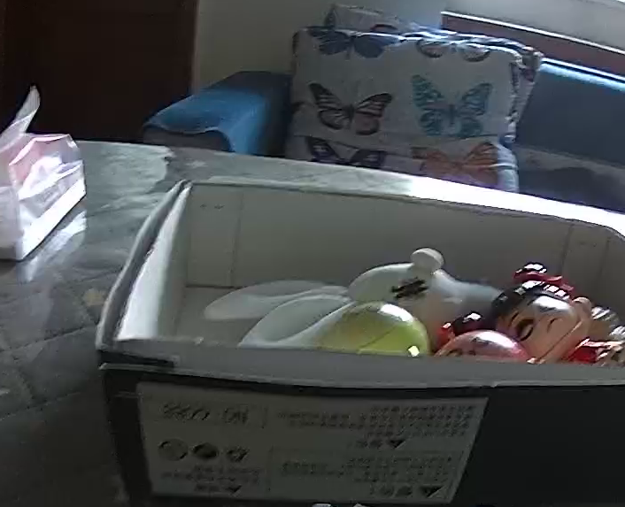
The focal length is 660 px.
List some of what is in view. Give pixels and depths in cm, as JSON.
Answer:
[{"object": "yellow-green ball", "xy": [375, 333], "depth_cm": 28.3}, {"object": "red-haired doll", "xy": [544, 311], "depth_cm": 29.6}, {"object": "butterfly cushion", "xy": [398, 101], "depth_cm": 163.9}, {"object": "dark cardboard box", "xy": [621, 428], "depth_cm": 22.6}, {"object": "white plush toy", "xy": [398, 285], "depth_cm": 32.0}, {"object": "white tissue pack", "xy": [3, 203], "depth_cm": 40.5}]

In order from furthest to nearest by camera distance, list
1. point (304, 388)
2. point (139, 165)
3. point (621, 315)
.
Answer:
point (139, 165) → point (621, 315) → point (304, 388)

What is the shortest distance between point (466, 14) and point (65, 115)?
154.3 centimetres

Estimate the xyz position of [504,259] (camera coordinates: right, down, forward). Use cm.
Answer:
(11.8, 0.2, 39.9)

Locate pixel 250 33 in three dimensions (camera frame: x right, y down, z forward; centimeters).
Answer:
(-21.0, -70.4, 202.0)

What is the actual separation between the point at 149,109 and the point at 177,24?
0.358m

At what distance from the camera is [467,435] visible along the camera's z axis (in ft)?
0.718

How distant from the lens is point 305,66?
171.4cm

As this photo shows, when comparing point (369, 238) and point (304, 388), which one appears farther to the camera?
point (369, 238)

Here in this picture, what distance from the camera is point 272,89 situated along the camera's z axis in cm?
169.7

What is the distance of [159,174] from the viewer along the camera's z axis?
603 mm

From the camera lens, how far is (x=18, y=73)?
7.535 ft

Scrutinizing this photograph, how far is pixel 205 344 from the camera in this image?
213mm

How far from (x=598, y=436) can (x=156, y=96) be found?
88.80 inches

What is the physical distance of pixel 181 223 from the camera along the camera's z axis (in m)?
0.365

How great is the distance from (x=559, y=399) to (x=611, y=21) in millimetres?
2525

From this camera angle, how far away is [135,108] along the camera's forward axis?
2310 mm

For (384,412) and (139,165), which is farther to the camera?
(139,165)
